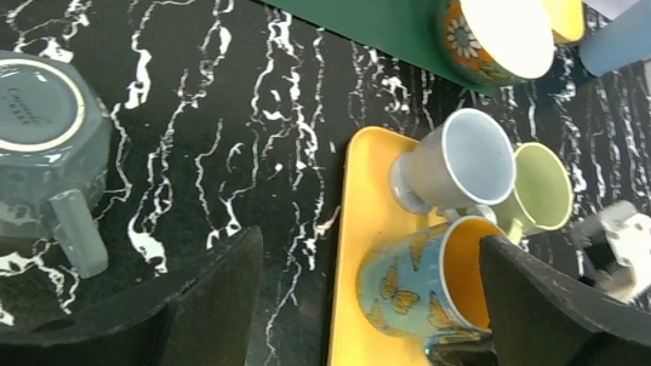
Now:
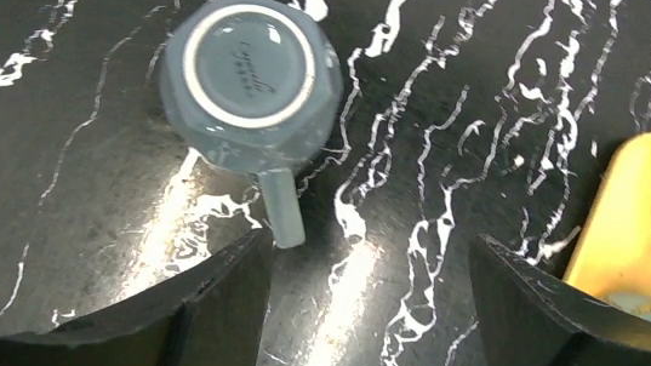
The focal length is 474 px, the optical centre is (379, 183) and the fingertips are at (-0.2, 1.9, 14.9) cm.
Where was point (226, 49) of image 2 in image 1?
out of view
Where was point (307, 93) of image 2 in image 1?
[81, 118]
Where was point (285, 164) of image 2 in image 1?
[75, 185]
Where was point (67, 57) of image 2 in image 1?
out of view
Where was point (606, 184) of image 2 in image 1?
[347, 170]
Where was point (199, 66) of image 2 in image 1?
out of view
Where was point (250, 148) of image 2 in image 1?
[35, 169]
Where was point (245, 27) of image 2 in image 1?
[12, 76]
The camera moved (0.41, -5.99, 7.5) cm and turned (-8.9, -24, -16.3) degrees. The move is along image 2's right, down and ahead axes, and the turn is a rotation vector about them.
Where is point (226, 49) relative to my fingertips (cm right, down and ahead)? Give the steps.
Match in image 1: out of view, so can't triangulate
Estimated depth ≈ 17.4 cm
Right of the camera = (x - centre x) * depth / focal length = (226 - 379) * 17.4 / 474 = -5.6 cm
Down from the camera = (y - centre y) * depth / focal length = (49 - 183) * 17.4 / 474 = -4.9 cm
From the fingertips = (right, down, depth) - fingertips = (-5.6, -4.9, 17.4) - (-0.2, 1.9, 14.9) = (-5.4, -6.8, 2.5) cm
Is that point where the fingertips would close? no
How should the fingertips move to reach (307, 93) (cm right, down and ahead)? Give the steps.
Match in image 1: (81, 118)
Lens distortion: small
Corrected for the turn = (81, 118) rotated by (8.9, 24, 16.3) degrees = (338, 8)
Shift in y = 8 - 93 = -85 px
Pixels from centre = 8 - 183 = -175 px
Depth = (focal length * move down - pixels from centre * move ahead) / shift = (474 * (-5.99) - (-175) * 7.5) / (-85) = (-2839.26 - (-1312.5)) / (-85) = -1526.76 / (-85) = 18.0 cm
Right of the camera = (x - centre x) * depth / focal length = (307 - 379) * 18.0 / 474 = -2.7 cm
Down from the camera = (y - centre y) * depth / focal length = (93 - 183) * 18.0 / 474 = -3.4 cm
From the fingertips = (right, down, depth) - fingertips = (-2.7, -3.4, 18.0) - (-0.2, 1.9, 14.9) = (-2.5, -5.3, 3.1) cm
Is that point where the fingertips would close? no
